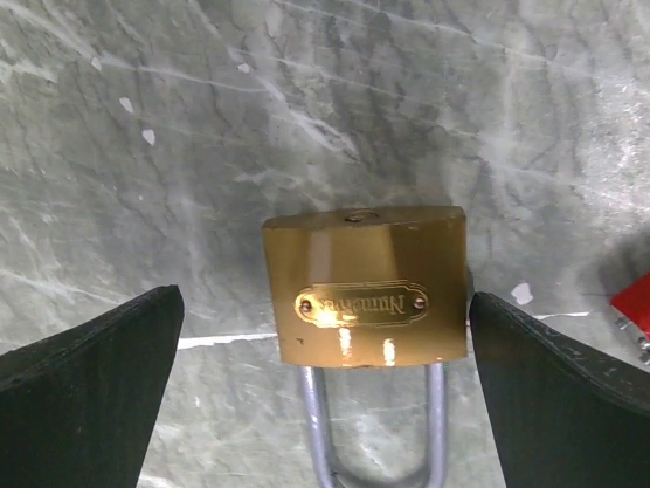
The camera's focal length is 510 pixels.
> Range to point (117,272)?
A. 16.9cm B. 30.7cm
A. 16.9cm
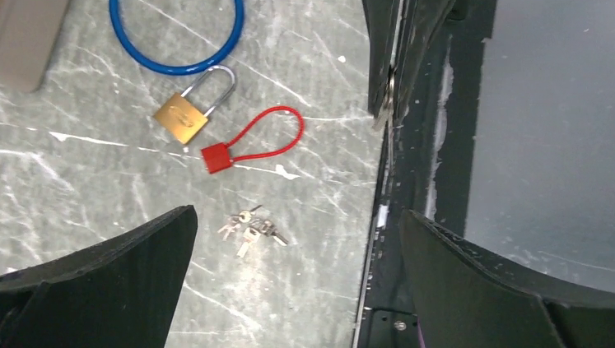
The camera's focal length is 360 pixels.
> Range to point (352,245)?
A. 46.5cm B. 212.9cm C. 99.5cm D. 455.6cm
A. 46.5cm
